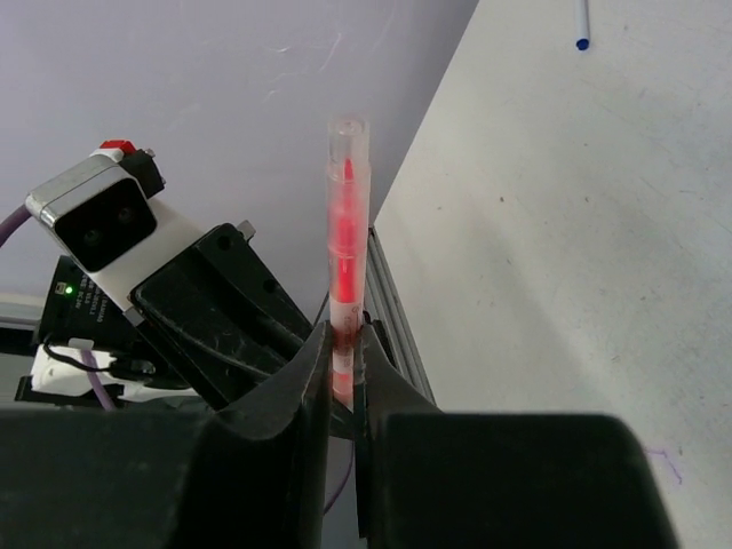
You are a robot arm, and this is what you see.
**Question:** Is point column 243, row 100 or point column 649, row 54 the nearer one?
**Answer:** point column 649, row 54

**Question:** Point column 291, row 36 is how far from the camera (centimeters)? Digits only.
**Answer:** 59.3

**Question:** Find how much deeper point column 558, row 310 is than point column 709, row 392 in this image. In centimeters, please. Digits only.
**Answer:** 11.0

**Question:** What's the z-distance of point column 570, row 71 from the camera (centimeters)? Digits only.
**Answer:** 39.0

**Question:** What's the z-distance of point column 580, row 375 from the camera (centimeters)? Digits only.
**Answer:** 33.1

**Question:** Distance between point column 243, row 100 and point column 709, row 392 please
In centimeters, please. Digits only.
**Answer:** 62.3

